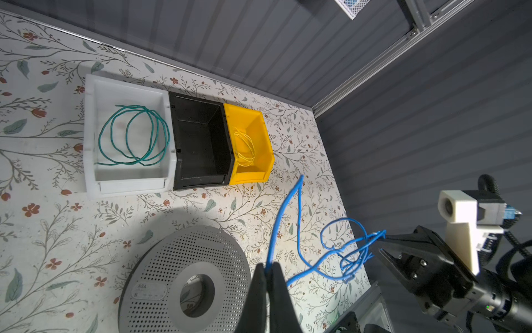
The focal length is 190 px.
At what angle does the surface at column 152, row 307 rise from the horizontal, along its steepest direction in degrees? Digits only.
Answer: 2
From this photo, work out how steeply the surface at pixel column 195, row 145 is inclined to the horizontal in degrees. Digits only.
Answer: 1
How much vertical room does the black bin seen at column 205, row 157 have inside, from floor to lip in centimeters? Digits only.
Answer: 7.6
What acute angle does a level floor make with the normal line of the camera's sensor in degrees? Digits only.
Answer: 46
